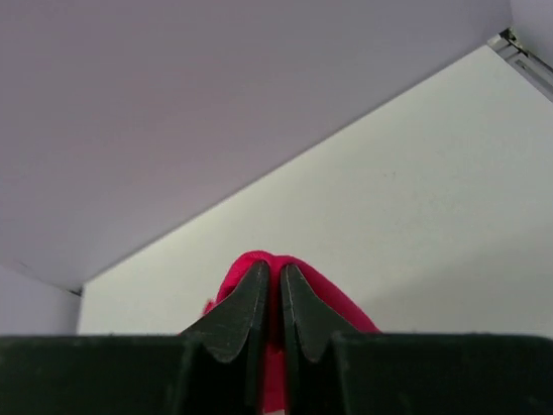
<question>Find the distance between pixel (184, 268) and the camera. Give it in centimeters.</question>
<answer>87.4 cm</answer>
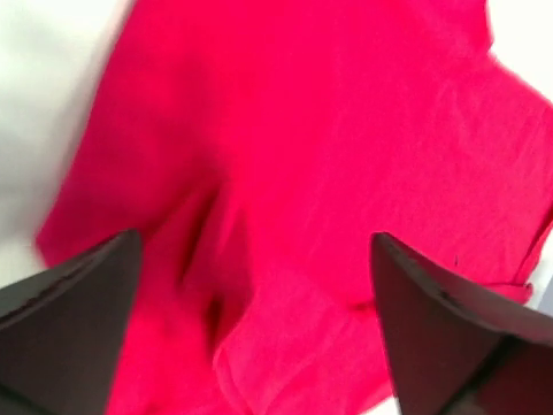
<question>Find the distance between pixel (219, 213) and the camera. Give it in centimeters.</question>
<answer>19.9 cm</answer>
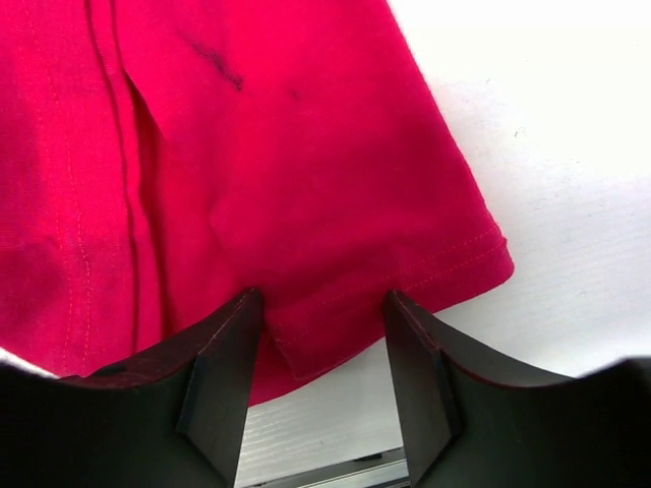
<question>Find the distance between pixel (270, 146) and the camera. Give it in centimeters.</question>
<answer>13.2 cm</answer>
